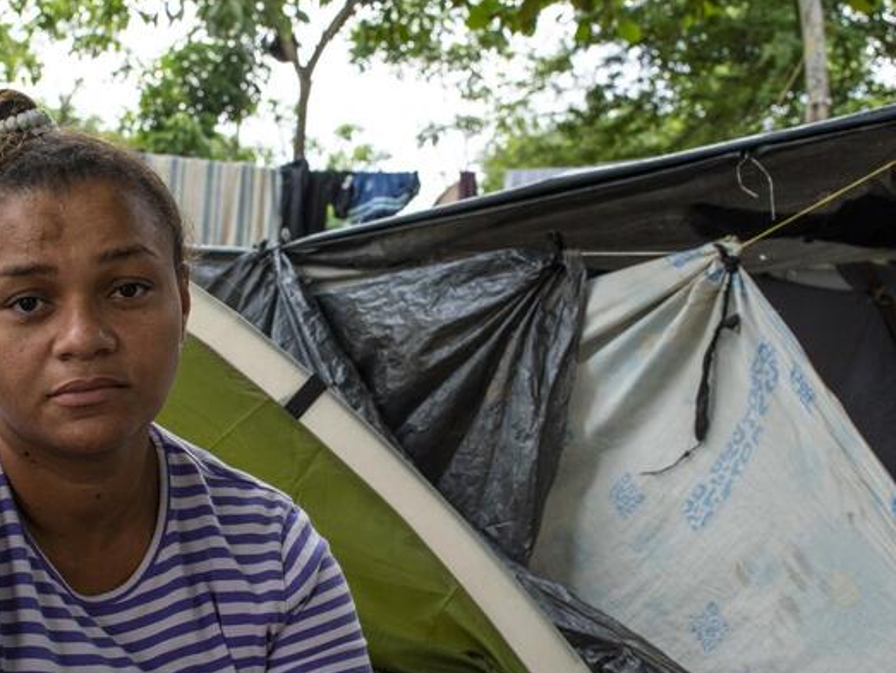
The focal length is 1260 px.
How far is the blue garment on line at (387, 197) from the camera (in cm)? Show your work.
Opposite edges: (347, 189), (419, 189)
Physical size ≈ 34.2 cm
Apparent size = 419 - 347 = 72 px
Distance = focal length * physical size / apparent size = 1260 * 34.2 / 72 = 598.5 cm
